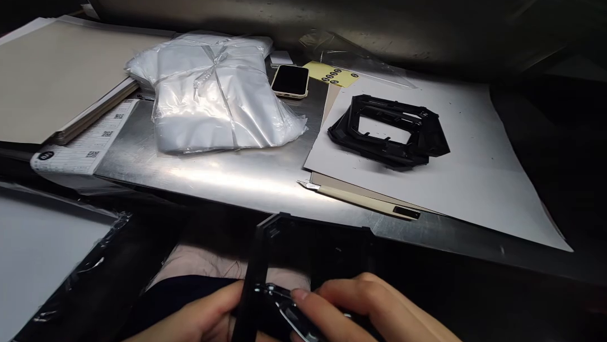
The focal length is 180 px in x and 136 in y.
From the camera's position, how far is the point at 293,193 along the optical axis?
9.82 inches

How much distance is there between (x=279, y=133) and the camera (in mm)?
273

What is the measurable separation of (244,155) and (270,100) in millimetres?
141

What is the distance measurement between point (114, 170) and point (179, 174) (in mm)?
92

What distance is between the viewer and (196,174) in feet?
0.71

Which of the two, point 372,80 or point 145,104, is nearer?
point 145,104

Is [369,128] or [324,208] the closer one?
[324,208]

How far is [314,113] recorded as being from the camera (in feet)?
1.15

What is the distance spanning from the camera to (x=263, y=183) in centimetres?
24.3

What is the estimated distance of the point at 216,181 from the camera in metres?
0.22

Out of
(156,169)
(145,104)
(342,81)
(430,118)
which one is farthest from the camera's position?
(342,81)

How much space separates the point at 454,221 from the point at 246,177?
0.28m

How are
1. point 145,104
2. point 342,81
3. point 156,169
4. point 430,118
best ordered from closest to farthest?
1. point 156,169
2. point 145,104
3. point 430,118
4. point 342,81

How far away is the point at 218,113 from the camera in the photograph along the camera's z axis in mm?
256

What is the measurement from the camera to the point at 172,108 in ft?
0.76

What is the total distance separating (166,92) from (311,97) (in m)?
0.28

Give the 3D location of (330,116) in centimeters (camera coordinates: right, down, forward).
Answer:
(4.9, -13.6, 35.4)

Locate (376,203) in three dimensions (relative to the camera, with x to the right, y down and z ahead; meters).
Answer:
(0.089, 0.054, 0.277)

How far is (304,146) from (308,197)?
10.9 centimetres

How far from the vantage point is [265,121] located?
10.78 inches

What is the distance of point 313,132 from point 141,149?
284mm

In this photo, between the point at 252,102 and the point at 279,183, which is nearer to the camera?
the point at 279,183

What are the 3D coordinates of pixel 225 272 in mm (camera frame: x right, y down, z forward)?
(-179, 313, 404)
